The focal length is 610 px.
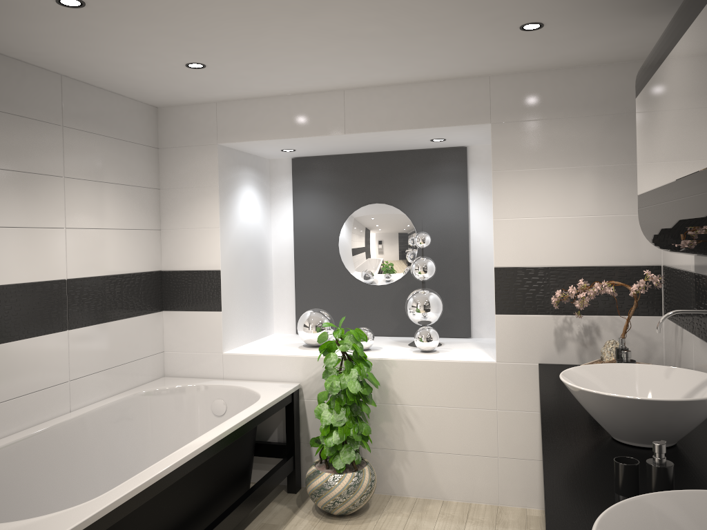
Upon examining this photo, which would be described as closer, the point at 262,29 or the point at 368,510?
the point at 262,29

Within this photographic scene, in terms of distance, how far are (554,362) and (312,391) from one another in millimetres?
1492

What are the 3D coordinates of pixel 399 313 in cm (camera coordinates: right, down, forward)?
(34, 52, 458)

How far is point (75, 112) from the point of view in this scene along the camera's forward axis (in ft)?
11.3

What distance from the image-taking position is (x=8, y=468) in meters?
2.84

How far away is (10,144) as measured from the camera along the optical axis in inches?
119

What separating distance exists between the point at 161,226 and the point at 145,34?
1709 millimetres

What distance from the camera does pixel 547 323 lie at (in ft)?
11.5

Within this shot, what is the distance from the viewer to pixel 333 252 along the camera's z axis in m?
4.72

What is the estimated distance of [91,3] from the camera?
7.81 ft

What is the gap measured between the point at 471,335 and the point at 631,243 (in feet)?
4.73

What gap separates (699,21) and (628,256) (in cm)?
205

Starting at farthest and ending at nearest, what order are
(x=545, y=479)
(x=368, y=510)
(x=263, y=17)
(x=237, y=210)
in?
(x=237, y=210) → (x=368, y=510) → (x=263, y=17) → (x=545, y=479)

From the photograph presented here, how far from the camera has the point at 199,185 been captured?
412cm

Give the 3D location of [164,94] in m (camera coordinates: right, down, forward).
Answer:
(-1.19, -0.95, 3.84)

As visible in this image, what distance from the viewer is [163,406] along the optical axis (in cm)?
388

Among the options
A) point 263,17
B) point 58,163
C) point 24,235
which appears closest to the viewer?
point 263,17

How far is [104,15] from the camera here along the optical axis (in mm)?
2512

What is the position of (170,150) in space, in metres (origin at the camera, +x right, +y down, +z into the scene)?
(-1.25, -0.64, 4.18)

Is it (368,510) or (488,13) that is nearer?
(488,13)

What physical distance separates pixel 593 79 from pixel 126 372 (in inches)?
129

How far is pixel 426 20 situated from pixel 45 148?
2074mm
